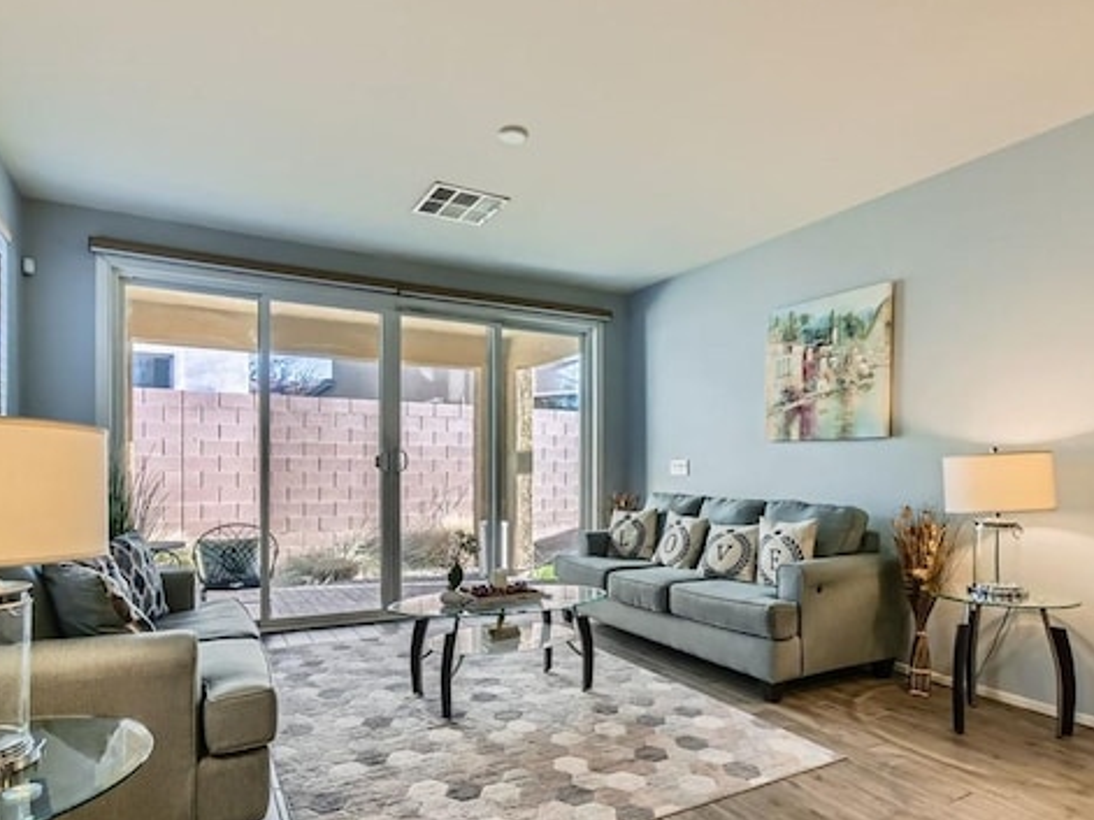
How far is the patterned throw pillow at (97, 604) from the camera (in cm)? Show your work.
Endpoints: (42, 567), (153, 628)
Real size ≈ 38.5 cm
Apparent size = √((153 − 42)² + (628 − 567)²) = 127 px
Focal length ≈ 670 px
Depth = focal length × real size ÷ apparent size = 670 × 38.5 ÷ 127 = 203.1 cm
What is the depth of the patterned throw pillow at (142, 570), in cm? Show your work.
Endpoints: (118, 534), (162, 617)
Real size ≈ 40.9 cm
Apparent size = √((162 − 118)² + (617 − 534)²) = 94 px
Depth = focal length × real size ÷ apparent size = 670 × 40.9 ÷ 94 = 291.5 cm
